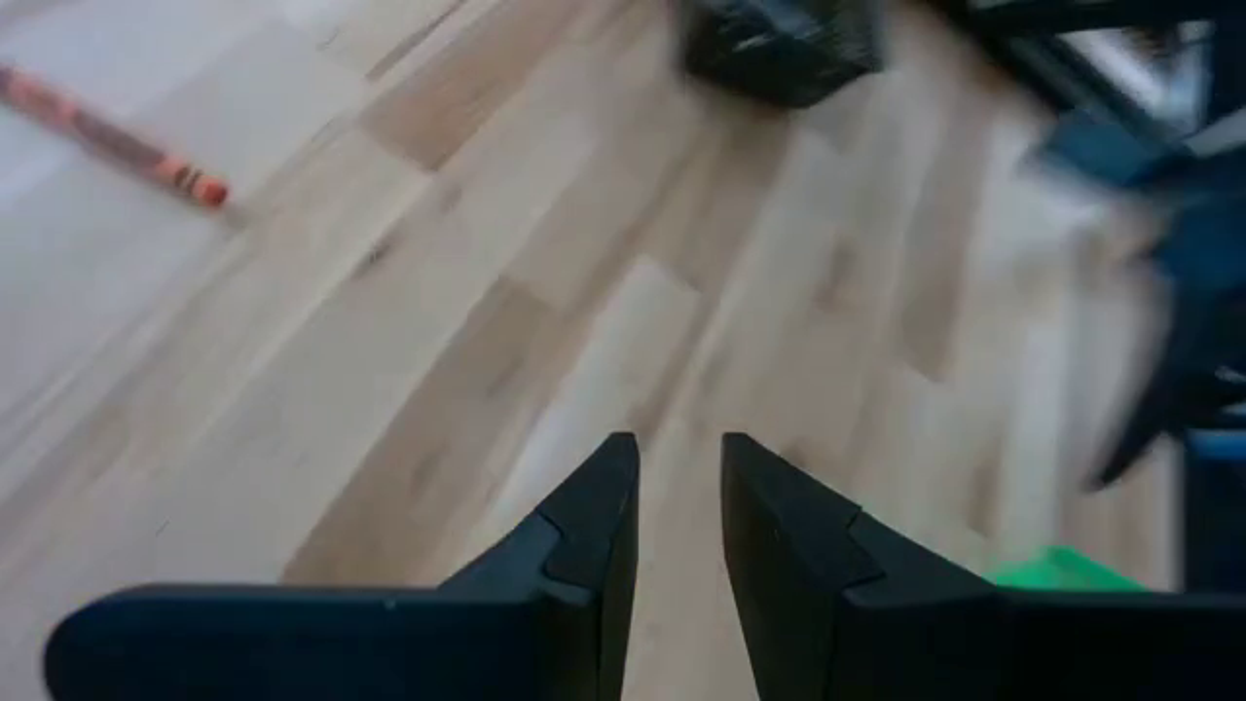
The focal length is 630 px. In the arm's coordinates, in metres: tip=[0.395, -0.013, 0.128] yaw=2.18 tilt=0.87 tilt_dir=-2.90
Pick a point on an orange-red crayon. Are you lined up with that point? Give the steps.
Orange-red crayon: at (36, 100)
Where the gripper would land if lowered straight down: (509, 562)
Offset right in the picture ≈ -0.173 m
Offset up in the picture ≈ 0.135 m
Picture right, in the arm's axes = (cos(yaw), sin(yaw)) = (cos(2.18), sin(2.18)) = (-0.572, 0.820)
Picture up, in the arm's axes = (-sin(yaw), cos(yaw)) = (-0.820, -0.572)
Move = offset right * picture right + offset up * picture up = -0.173 * (-0.572, 0.820) + 0.135 * (-0.820, -0.572) = (-0.012, -0.219) m
Goal = tip + move = (0.395, -0.013) + (-0.012, -0.219) = (0.383, -0.232) m
Distance to move = sqrt((-0.012)^2 + (-0.219)^2) = 0.219 m
Lined up (within 0.02 m)? 0.219 >= 0.02, so no
